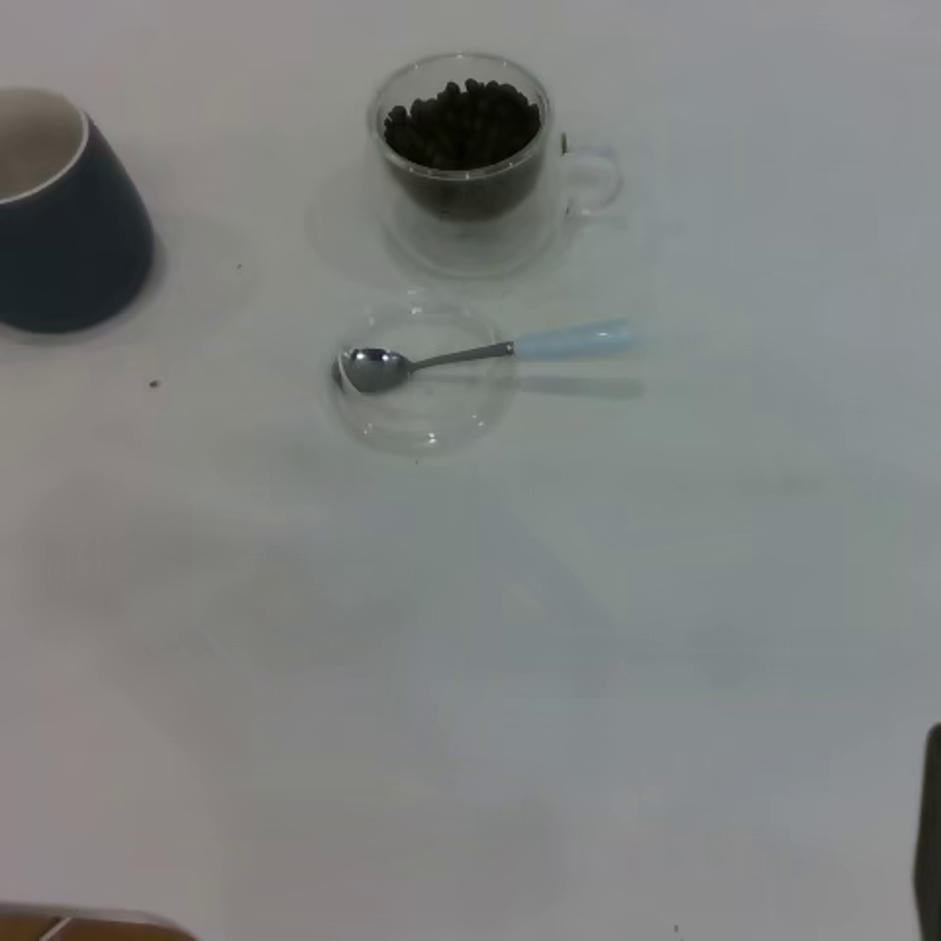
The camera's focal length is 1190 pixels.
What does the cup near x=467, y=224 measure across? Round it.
Around 11 centimeters across.
